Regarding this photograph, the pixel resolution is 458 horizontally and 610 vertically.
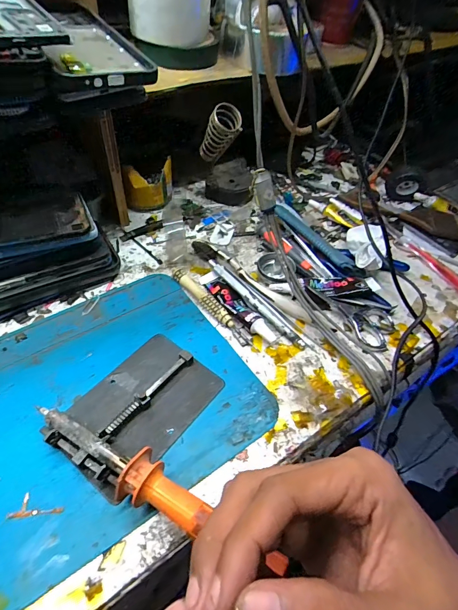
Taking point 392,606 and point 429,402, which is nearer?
point 392,606

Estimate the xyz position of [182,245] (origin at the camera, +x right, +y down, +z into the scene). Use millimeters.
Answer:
(-54, -70, 411)

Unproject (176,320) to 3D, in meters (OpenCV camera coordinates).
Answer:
(-0.051, 0.015, 0.342)

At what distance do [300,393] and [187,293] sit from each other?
0.488ft

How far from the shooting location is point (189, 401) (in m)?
0.286

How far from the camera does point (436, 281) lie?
1.357 ft

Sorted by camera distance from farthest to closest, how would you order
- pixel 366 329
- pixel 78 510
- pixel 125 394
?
pixel 366 329, pixel 125 394, pixel 78 510

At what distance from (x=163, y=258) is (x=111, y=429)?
20.2 cm

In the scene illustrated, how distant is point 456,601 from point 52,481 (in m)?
0.234

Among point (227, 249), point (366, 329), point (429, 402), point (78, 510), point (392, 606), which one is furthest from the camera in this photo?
point (429, 402)

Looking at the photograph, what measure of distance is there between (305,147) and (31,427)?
1.839 feet

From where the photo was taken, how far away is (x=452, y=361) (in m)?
0.843

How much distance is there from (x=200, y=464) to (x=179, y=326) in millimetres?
128

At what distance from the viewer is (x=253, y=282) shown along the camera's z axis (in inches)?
14.44

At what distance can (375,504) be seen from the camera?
132mm

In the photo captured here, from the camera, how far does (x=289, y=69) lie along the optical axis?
1.322 feet

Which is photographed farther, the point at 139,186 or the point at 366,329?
the point at 139,186

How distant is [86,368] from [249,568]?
23.0 centimetres

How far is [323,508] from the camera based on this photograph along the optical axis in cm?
12.9

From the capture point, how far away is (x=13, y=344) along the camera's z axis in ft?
1.019

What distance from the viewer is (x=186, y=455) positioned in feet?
0.851

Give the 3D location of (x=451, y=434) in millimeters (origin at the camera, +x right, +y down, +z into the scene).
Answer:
(751, 438, 1197)

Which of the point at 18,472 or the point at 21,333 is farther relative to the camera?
the point at 21,333
